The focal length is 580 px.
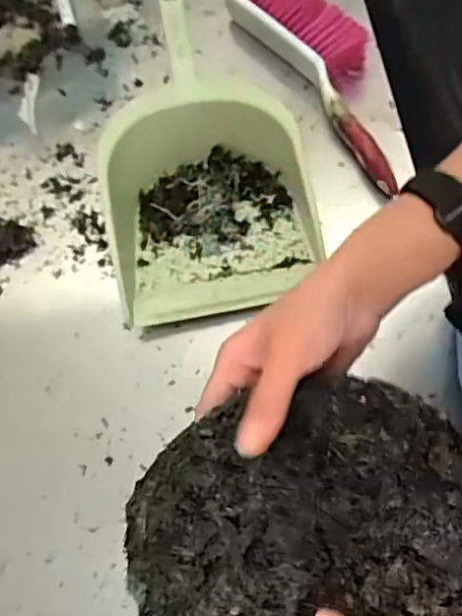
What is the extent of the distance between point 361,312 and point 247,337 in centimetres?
6.6

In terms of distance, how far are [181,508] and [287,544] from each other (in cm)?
6.2

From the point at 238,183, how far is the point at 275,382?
1.391 ft

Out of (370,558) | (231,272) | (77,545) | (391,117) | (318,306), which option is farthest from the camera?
(391,117)

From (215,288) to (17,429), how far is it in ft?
0.842

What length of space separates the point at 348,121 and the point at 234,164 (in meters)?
0.138

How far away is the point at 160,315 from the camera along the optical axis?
63.6 cm

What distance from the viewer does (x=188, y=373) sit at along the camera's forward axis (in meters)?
0.628

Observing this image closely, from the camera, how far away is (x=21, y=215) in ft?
2.405

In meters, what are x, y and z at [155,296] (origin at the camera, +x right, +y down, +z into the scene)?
(-0.078, -0.007, 0.647)

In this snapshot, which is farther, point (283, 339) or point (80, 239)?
point (80, 239)

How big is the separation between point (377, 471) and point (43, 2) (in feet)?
2.641

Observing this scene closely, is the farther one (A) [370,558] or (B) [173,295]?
(B) [173,295]

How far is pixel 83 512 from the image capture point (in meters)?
0.593

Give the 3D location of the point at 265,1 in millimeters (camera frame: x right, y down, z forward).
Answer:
(48, -358, 767)

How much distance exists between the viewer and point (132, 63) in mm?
806

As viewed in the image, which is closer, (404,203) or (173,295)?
(404,203)

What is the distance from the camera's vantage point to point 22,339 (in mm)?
669

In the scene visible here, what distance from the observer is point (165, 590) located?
11.78 inches

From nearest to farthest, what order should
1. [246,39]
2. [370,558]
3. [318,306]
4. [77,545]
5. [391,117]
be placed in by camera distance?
[370,558] < [318,306] < [77,545] < [391,117] < [246,39]

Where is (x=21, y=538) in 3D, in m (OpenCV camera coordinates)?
(-0.212, 0.237, 0.590)

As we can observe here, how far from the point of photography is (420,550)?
26.4 cm

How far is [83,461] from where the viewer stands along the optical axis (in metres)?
0.610
